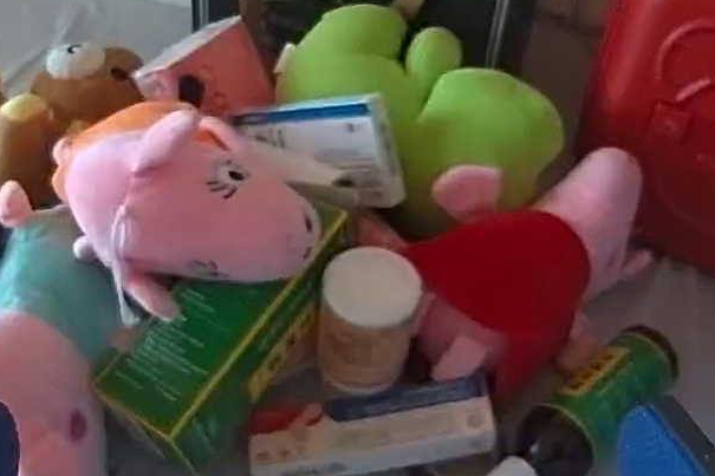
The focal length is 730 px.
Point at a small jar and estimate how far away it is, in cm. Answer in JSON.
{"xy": [370, 321], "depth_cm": 35.5}
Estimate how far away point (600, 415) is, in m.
0.371
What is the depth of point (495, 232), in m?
0.415
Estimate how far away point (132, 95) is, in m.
0.509
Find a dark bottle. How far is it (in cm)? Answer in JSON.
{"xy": [583, 410], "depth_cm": 37.0}
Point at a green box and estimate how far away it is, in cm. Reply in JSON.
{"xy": [222, 357], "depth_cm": 33.7}
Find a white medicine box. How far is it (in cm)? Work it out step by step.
Pixel: (376, 434)
Opposite edges: (249, 453), (493, 412)
Span in pixels = sqrt((493 - 249)^2 + (453 - 412)^2) = 247 px
True span ≈ 13.2 cm
Distance = focal length * true span / span in pixels = 730 * 13.2 / 247 = 39.0 cm
